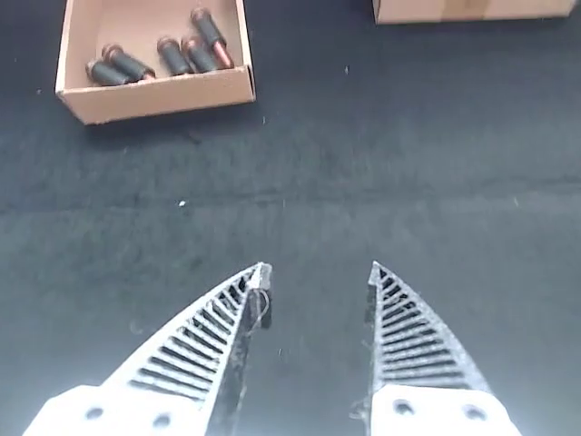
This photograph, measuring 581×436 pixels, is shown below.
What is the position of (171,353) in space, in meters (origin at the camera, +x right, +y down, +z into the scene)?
(-0.026, 0.032, 0.095)

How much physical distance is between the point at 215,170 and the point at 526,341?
10.02 inches

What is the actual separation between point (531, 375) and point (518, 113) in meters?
0.208

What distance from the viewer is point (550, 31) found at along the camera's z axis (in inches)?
15.18

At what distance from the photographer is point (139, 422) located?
73 mm

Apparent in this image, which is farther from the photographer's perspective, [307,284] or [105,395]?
[307,284]

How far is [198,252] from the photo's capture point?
309mm

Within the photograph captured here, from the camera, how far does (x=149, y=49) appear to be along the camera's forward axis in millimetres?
408

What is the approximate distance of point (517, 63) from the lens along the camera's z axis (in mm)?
371

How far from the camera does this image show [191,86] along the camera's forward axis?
340 millimetres

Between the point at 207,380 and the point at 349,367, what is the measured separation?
197 mm

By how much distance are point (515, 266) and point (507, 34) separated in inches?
9.15

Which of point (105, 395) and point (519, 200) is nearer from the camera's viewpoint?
point (105, 395)

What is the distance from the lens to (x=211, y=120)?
0.367 metres

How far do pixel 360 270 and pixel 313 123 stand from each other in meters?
0.137

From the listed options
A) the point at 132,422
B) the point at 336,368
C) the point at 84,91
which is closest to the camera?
the point at 132,422

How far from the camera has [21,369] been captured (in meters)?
0.279

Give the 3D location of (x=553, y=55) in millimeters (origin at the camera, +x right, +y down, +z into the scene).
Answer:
(240, -141, 372)

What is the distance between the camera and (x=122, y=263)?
31.1 cm

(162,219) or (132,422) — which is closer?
(132,422)

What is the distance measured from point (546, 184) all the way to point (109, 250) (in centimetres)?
33.7

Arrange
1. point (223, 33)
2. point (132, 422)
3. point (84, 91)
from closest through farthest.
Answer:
point (132, 422), point (84, 91), point (223, 33)

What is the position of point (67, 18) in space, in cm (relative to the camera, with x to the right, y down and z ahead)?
(-18.8, -16.6, 35.5)
